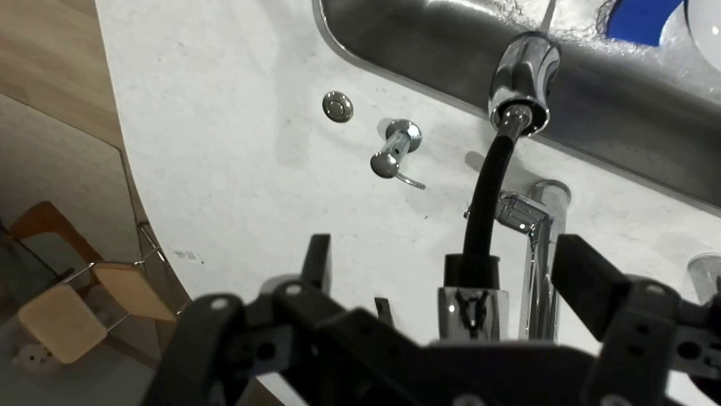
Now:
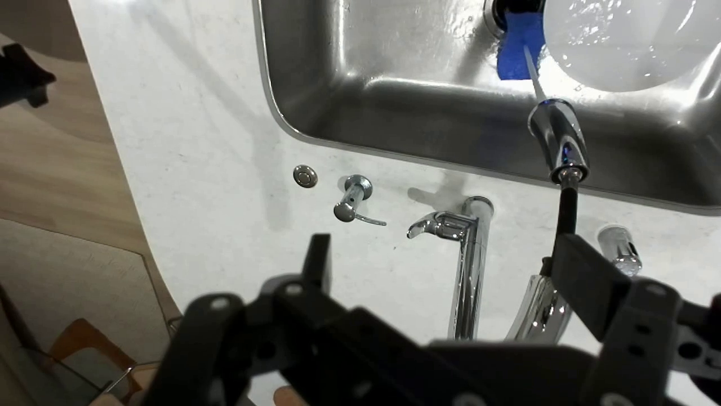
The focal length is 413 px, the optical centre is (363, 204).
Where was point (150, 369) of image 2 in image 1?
[114, 270]
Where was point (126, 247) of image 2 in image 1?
[103, 137]
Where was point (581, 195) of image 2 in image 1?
[692, 209]
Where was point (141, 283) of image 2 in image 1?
[115, 179]
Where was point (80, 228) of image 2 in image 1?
[55, 107]
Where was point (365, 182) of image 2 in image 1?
[413, 132]
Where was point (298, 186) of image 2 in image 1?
[326, 118]
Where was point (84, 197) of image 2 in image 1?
[63, 72]
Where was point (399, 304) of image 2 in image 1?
[411, 279]
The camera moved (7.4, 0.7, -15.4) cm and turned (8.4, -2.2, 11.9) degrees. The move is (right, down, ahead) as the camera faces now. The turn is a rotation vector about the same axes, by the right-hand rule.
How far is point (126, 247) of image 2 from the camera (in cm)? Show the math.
In image 1: (103, 137)
Lens distortion: small
Corrected for the turn = (103, 137) rotated by (-8.4, 2.2, -11.9) degrees = (124, 250)
Shift in y = 250 − 247 = 3 px, too small to triangulate
Depth by eye ≈ 282.5 cm
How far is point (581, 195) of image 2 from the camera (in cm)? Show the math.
In image 1: (692, 209)
Lens distortion: small
Corrected for the turn = (692, 209) rotated by (-8.4, 2.2, -11.9) degrees = (719, 198)
Shift in x = 719 − 581 = 138 px
Pixels from centre = 719 − 363 = 356 px
Depth = (focal length × move right − pixels from centre × move ahead) ÷ shift = (413 × 7.4 − 356 × (-15.4)) ÷ 138 = (3056.2 − (-5482.4)) ÷ 138 = 8538.6 ÷ 138 = 61.9 cm
